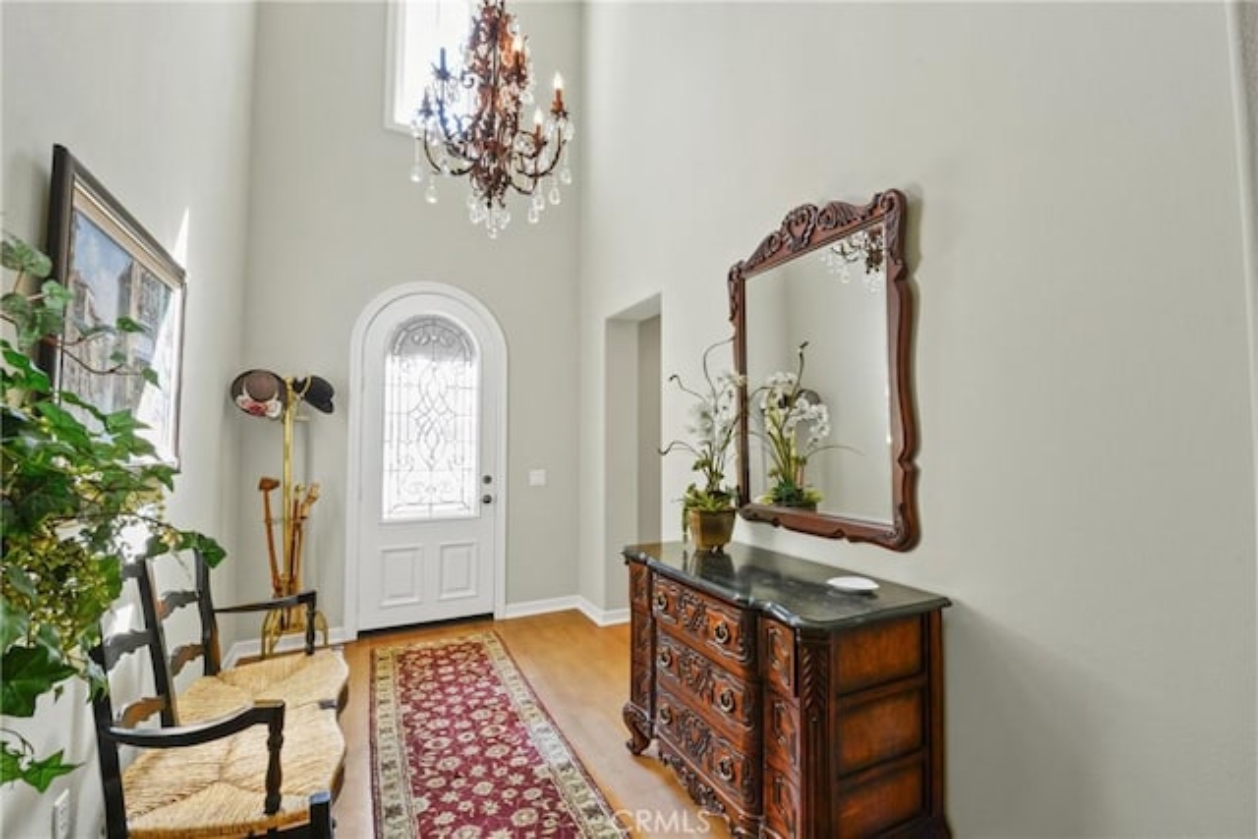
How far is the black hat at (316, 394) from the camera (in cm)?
383.6
